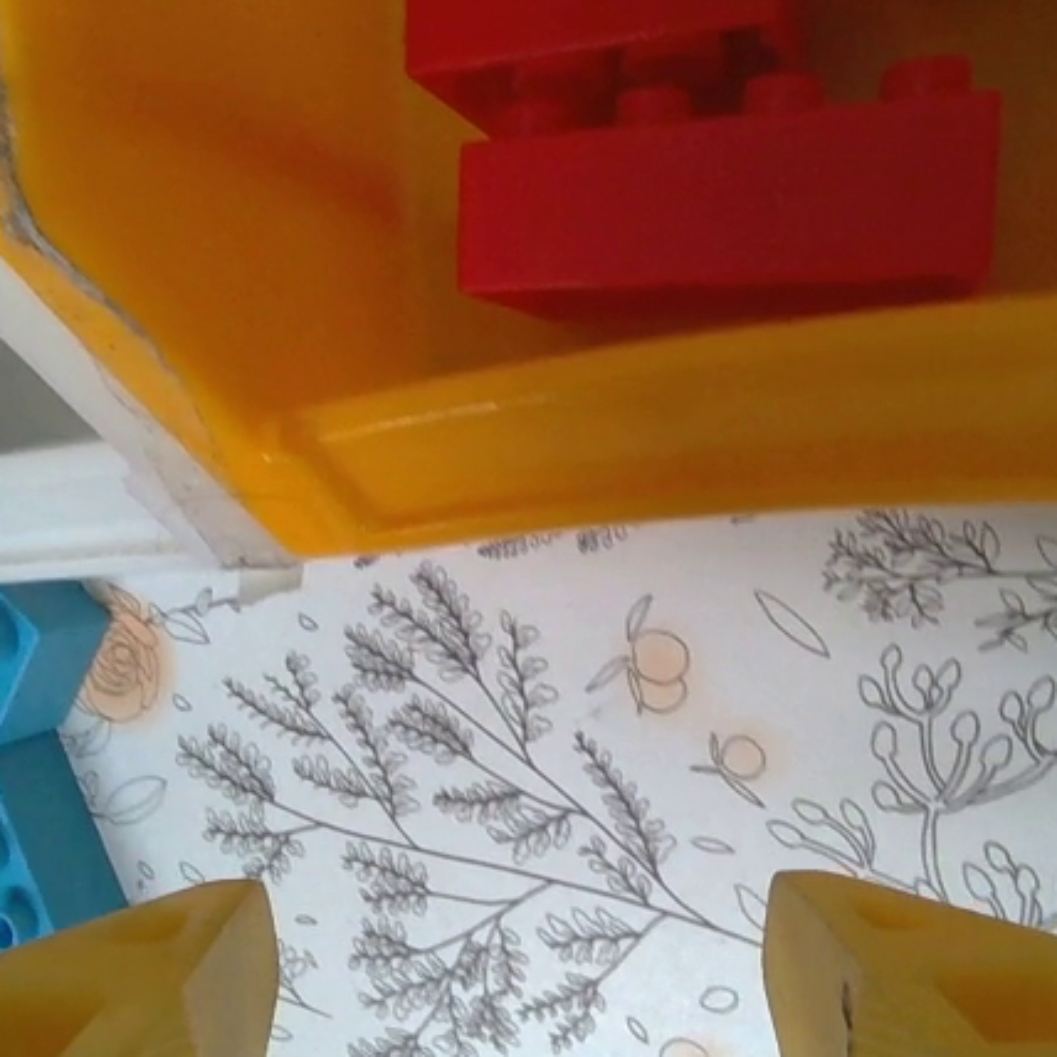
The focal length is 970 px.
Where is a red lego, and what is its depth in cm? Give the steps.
Location: (793, 206)
Opposite edges: (460, 223), (996, 174)
Apparent size = sqrt((996 - 460)**2 + (223 - 174)**2) = 538 px
Physical size ~ 6.2 cm
Distance = focal length * physical size / apparent size = 970 * 6.2 / 538 = 11.2 cm
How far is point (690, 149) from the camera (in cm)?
11.2
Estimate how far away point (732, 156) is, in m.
0.111
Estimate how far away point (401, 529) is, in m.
0.133
